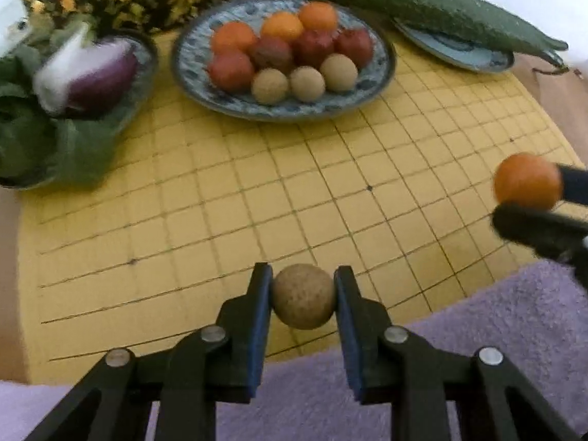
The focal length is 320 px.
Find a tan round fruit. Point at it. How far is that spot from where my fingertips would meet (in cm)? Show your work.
Where the fingertips would meet: pixel (298, 274), depth ≈ 13.1 cm
Tan round fruit: pixel (302, 303), depth ≈ 10.3 cm
Forward = object depth − fingertip depth = 10.3 − 13.1 = -2.8 cm
Right of the fingertips ≈ 0.1 cm
Down from the fingertips ≈ 0.3 cm
Straight-line distance = √(forward² + right² + down²) = √((-2.8)² + 0.1² + 0.3²) = 2.8 cm
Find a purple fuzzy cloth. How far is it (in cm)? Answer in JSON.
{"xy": [313, 423], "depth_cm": 11.4}
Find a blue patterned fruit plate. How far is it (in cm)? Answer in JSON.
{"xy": [282, 106], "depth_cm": 20.1}
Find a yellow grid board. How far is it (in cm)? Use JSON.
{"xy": [189, 212], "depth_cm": 16.9}
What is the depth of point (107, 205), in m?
0.168
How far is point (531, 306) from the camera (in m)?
0.140
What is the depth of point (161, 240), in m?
0.160
